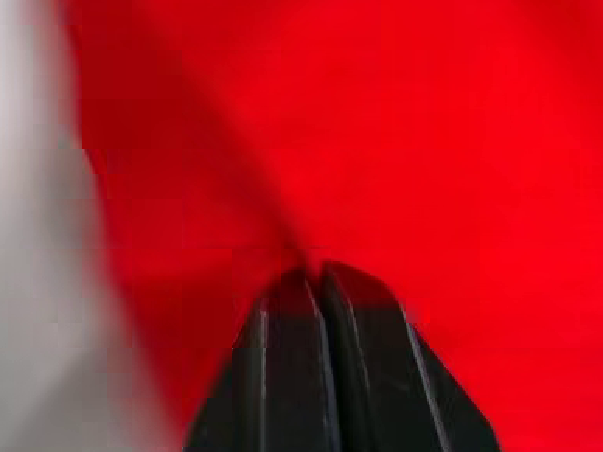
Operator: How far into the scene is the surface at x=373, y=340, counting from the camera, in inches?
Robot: Approx. 2.7in
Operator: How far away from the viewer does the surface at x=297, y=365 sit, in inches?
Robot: Approx. 2.6in
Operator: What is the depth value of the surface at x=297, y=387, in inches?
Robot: Approx. 2.5in
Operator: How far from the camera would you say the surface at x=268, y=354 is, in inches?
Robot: Approx. 2.6in
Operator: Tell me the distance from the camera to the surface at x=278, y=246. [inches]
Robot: Approx. 4.0in
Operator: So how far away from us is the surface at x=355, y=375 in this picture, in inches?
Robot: Approx. 2.6in
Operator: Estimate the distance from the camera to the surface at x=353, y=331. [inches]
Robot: Approx. 2.7in
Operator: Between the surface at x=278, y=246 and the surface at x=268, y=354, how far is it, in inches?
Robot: Approx. 1.4in
